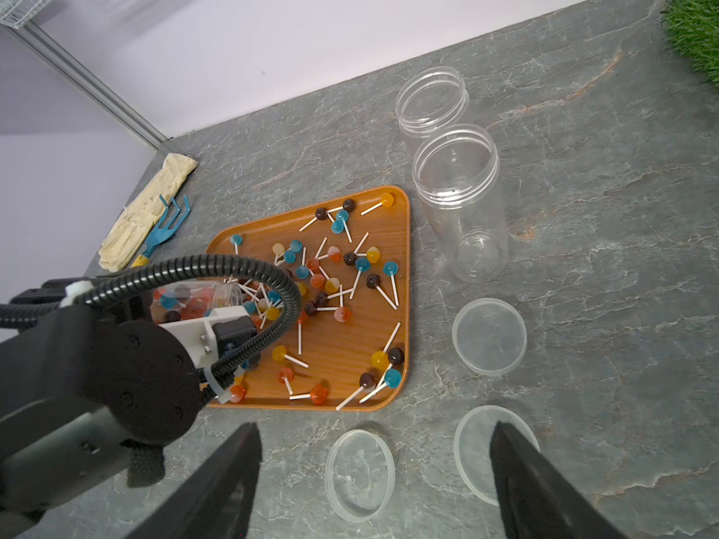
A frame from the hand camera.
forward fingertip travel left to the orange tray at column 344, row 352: 0.166 meters
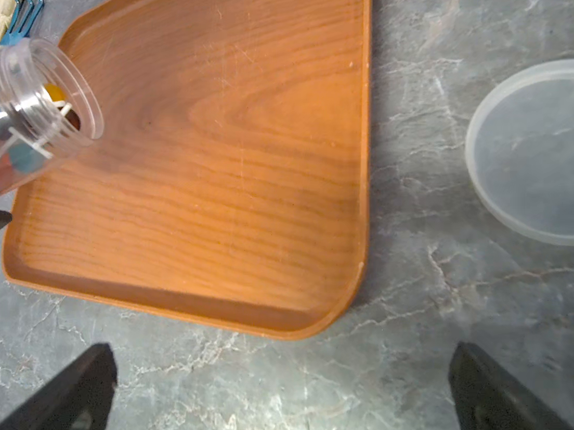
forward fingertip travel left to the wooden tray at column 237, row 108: 0.130 meters
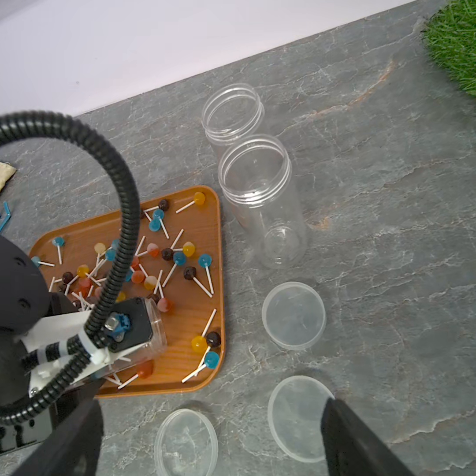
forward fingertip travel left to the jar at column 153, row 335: 0.083 meters
